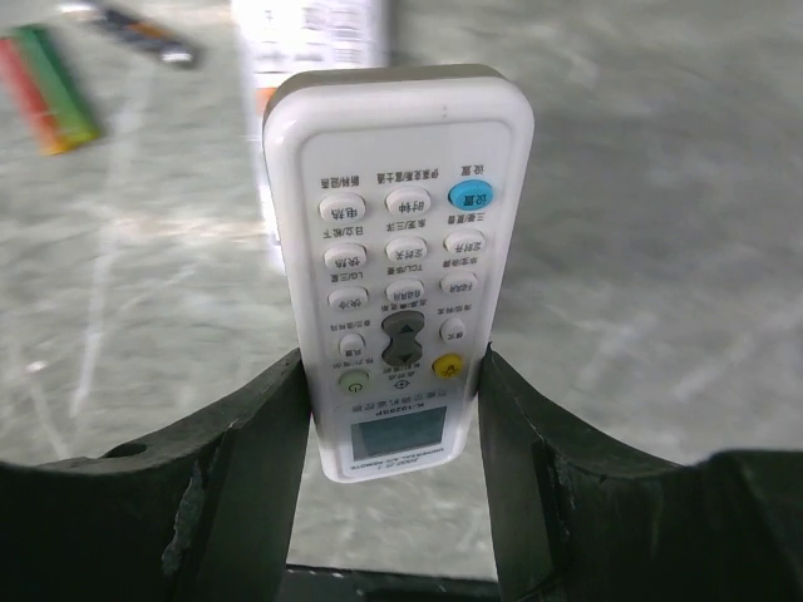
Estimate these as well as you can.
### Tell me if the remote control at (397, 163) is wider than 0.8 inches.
Yep

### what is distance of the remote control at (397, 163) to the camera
The range from the camera to the remote control at (397, 163) is 0.089 metres.

